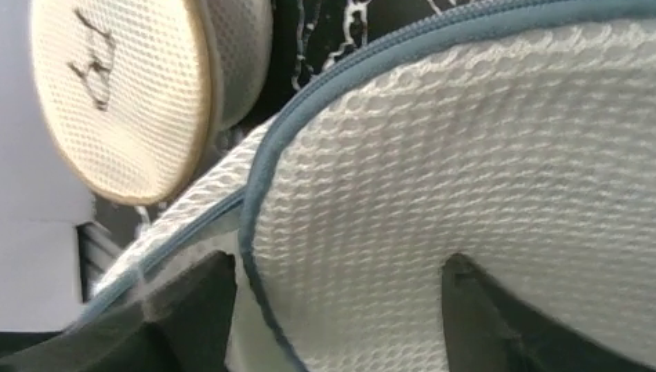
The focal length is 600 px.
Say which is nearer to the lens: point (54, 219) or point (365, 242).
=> The nearer to the camera, of point (54, 219) and point (365, 242), is point (365, 242).
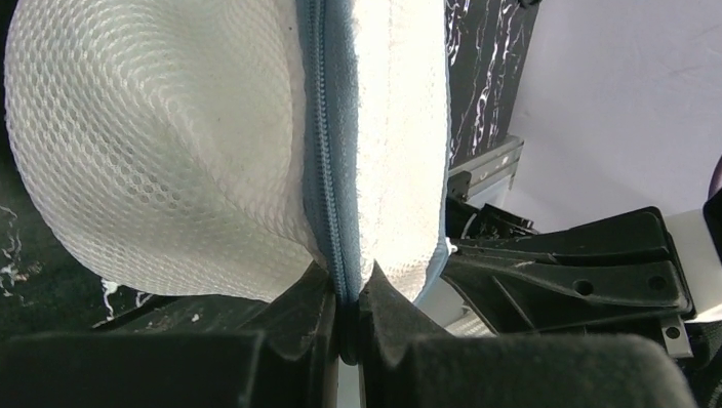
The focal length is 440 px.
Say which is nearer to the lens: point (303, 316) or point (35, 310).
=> The nearer to the camera, of point (303, 316) and point (35, 310), is point (303, 316).
